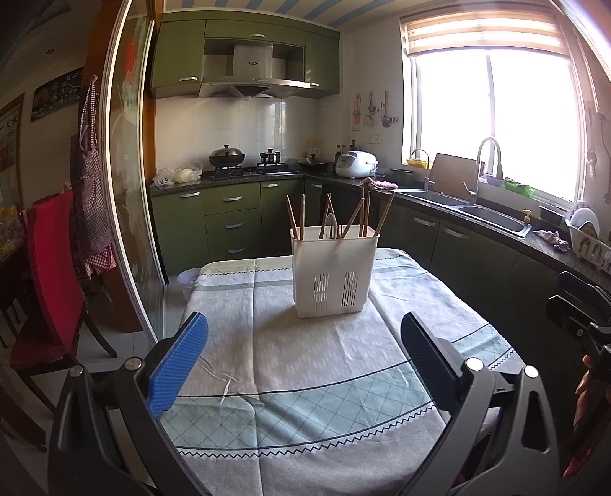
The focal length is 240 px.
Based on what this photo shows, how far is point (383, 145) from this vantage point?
71.13 inches

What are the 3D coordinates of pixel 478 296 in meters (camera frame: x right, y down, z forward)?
(0.752, 0.211, 0.806)

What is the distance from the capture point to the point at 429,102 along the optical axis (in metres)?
1.392

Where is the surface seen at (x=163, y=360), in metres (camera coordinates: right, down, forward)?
(-0.053, 0.042, 0.069)

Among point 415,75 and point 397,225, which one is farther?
point 415,75

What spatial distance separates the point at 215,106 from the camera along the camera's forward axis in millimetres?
1845

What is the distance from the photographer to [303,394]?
276 millimetres

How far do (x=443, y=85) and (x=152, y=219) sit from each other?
2.465m

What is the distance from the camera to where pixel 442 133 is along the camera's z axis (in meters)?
1.393

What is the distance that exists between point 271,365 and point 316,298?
0.143 m

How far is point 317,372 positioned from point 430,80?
204.9 centimetres

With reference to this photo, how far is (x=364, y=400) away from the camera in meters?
0.262

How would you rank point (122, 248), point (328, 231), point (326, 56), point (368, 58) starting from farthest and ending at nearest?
point (326, 56) → point (368, 58) → point (122, 248) → point (328, 231)

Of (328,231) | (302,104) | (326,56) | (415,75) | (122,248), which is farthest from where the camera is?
(302,104)

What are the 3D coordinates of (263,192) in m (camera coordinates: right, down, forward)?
(-0.340, -0.446, 1.854)

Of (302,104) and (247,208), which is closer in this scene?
(247,208)

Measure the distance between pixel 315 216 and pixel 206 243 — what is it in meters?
0.920

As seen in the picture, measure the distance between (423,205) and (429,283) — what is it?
62.2 centimetres

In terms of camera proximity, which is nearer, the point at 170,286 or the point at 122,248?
the point at 122,248

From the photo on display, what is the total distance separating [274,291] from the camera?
50.8cm

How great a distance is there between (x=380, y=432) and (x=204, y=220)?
70.28 inches

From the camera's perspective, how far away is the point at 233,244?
1907mm

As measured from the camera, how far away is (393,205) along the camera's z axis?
1187 mm
